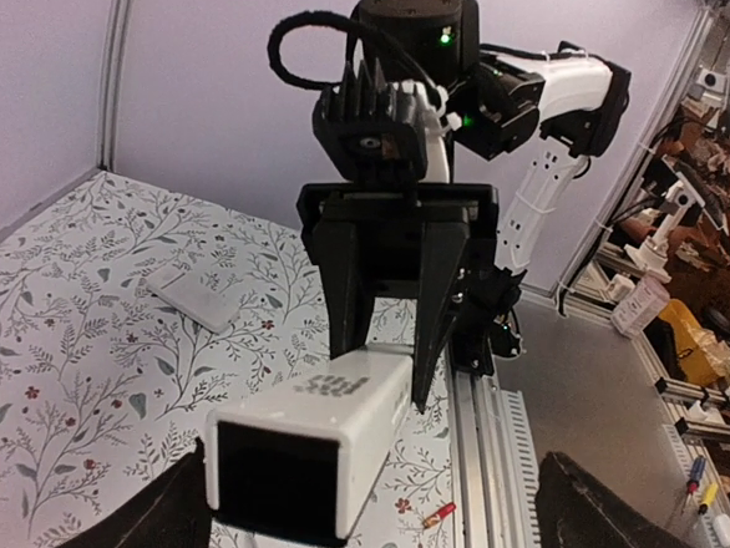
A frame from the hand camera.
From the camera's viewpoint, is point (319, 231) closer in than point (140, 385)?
yes
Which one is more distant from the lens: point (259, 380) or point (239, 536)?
I think point (259, 380).
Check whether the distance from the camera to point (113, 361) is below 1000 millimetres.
yes
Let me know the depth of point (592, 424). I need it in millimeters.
Depth: 577 millimetres.
